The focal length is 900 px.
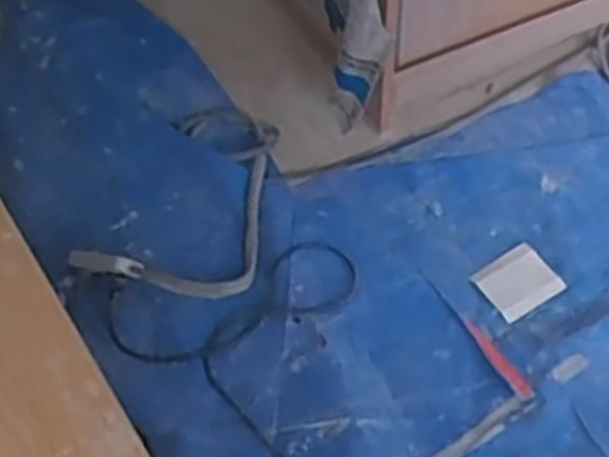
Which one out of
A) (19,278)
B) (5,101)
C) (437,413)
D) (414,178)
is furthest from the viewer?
(5,101)

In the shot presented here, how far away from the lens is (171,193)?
1.525 meters

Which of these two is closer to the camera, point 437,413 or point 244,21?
point 437,413

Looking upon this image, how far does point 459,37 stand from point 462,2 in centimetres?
7.5

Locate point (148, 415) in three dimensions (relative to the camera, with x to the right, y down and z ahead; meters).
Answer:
(-0.216, 0.258, 1.254)

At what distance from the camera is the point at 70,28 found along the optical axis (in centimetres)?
179.3

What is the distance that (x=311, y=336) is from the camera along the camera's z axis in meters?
1.335

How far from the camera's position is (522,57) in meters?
1.709

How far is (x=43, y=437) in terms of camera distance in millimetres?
590

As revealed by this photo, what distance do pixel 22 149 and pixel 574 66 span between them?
104.9 centimetres

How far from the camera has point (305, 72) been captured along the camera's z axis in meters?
1.745

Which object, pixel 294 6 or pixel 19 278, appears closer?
pixel 19 278

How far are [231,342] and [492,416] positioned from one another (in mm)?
392

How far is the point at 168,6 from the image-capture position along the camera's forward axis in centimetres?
181.0

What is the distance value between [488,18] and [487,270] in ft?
1.579

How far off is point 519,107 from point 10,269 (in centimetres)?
118.0

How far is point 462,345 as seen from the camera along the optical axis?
4.363 feet

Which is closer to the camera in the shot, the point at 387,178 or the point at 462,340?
the point at 462,340

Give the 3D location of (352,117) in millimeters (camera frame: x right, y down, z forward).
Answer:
(81, -185, 1492)

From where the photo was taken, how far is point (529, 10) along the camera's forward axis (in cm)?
163.9

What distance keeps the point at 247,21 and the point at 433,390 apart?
34.51 inches

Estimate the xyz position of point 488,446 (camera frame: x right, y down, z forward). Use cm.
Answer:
(25.2, 29.7, 123.2)

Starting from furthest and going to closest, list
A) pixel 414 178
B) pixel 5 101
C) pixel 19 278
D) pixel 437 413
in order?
pixel 5 101 → pixel 414 178 → pixel 437 413 → pixel 19 278
